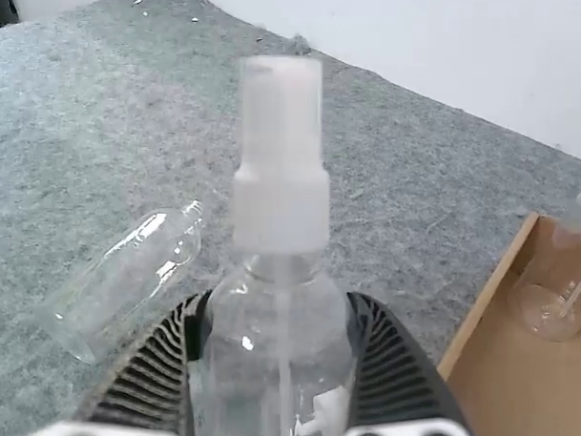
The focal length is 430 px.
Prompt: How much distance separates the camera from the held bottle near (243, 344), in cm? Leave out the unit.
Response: 10.9

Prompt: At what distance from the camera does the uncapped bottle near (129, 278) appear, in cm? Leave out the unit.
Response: 27.0

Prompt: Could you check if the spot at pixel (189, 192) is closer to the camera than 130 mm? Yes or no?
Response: No.

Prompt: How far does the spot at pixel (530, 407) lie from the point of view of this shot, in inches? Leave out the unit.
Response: 8.9

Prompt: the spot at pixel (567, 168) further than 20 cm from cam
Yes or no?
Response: Yes.

